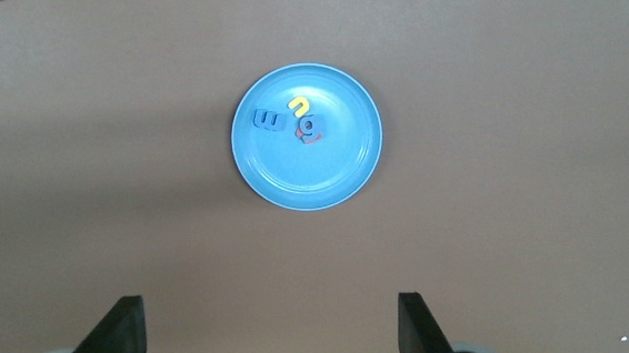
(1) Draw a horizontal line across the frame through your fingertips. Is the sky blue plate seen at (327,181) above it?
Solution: yes
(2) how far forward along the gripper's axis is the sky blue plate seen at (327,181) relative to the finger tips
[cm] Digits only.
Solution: 43.0
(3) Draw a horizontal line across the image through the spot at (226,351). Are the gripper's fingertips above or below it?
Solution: above
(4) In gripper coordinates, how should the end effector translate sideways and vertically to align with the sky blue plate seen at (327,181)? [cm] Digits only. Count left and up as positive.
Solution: [-5.0, -4.2]
